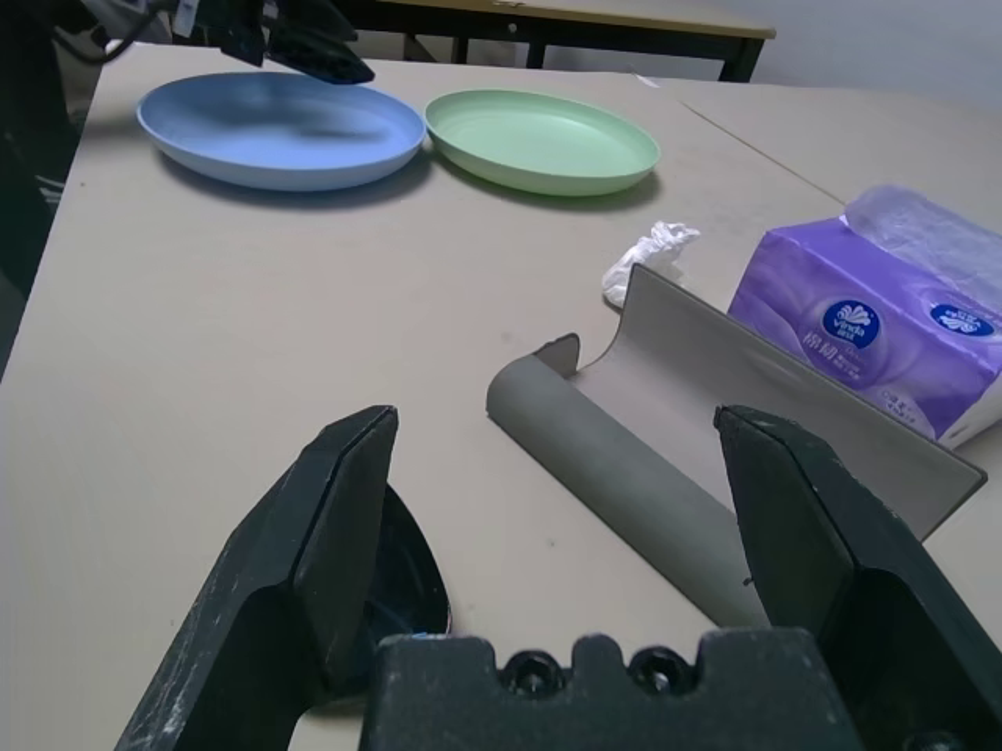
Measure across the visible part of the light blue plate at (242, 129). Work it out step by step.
Actual span ≈ 18.4 cm
Endpoints: (142, 123), (421, 140)
Span in the image = √((421 - 142)² + (140 - 123)²) = 280 px
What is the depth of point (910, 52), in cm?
131.9
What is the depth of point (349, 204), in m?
0.393
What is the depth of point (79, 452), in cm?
21.4
